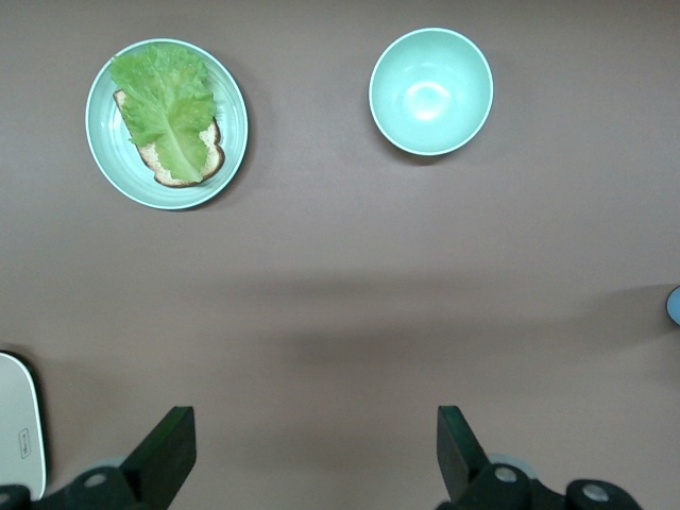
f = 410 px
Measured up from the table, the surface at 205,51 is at 2.7 cm.
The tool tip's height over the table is 37.7 cm.
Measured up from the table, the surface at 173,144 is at 3.8 cm.
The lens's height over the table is 53.0 cm.
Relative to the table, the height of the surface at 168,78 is 3.2 cm.
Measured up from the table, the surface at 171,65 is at 2.9 cm.
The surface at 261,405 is 0.0 cm above the table.
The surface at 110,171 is 2.1 cm above the table.
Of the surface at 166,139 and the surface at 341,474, the surface at 166,139 is higher.
